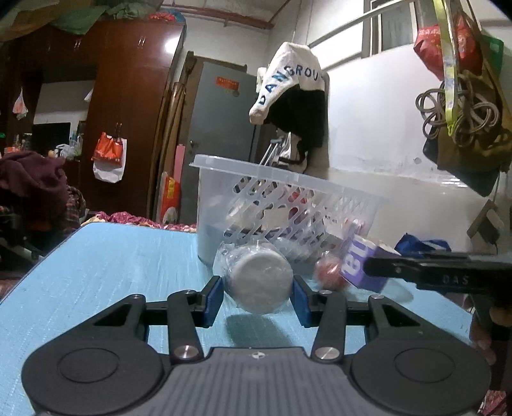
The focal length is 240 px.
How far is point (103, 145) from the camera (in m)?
1.805
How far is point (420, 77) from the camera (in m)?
0.667
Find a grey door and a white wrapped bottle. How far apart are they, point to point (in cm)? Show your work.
Grey door: pixel (220, 134), depth ≈ 252.1 cm
White wrapped bottle: pixel (261, 284), depth ≈ 13.8 cm
Offset in the image plane ≈ 114.0 cm
Depth offset = 252.1 - 13.8 = 238.3 cm
Straight-line distance = √(offset in the image plane² + depth offset²) = √(114.0² + 238.3²) = 264.2 cm
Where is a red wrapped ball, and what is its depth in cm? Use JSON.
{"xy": [328, 271], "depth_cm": 25.8}
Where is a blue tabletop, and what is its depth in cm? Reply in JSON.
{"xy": [106, 255], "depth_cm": 24.2}
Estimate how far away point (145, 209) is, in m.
2.163
